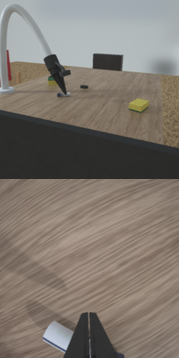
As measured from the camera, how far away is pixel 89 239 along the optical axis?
133 mm

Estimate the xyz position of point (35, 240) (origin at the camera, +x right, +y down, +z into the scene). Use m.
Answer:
(-0.058, -0.031, 0.140)

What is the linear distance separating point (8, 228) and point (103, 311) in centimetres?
15.1

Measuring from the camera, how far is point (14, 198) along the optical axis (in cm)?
15.9

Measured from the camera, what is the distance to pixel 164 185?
136 mm

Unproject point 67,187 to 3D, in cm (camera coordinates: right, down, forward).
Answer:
(-2.7, -10.1, 15.0)

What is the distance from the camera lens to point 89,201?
0.464 ft

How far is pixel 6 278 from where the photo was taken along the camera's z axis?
5.40 inches

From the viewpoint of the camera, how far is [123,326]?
115 mm

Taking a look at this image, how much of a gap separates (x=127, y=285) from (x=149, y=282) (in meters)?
0.022

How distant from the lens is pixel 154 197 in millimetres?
134

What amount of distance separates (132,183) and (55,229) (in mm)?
109

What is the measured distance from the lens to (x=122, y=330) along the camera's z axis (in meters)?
0.114

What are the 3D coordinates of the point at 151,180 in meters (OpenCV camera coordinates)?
(0.079, -0.113, 0.139)

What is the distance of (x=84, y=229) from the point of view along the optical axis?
0.136m
